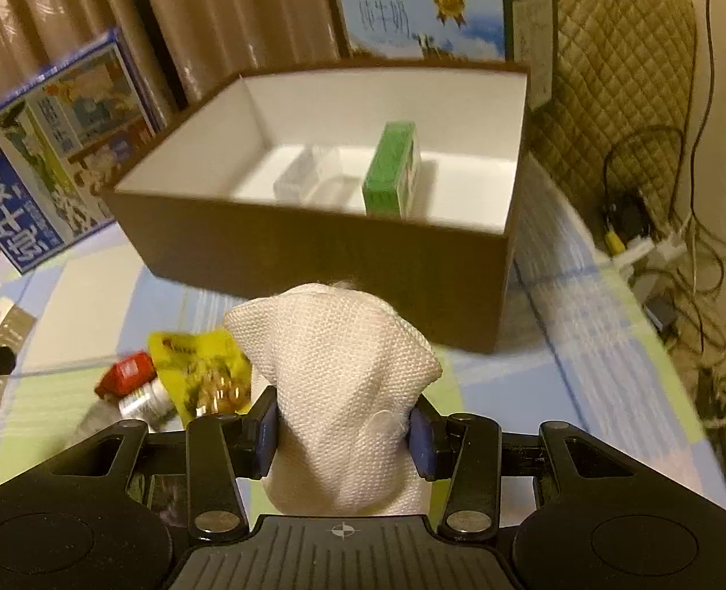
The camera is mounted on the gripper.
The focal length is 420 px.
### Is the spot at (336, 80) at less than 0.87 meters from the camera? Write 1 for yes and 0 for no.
1

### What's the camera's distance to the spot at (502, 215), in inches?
15.1 inches

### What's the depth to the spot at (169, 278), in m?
0.401 meters

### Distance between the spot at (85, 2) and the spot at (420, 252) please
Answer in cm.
160.4 centimeters

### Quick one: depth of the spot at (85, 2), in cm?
100.2 centimeters

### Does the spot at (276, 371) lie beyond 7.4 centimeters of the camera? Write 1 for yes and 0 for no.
1

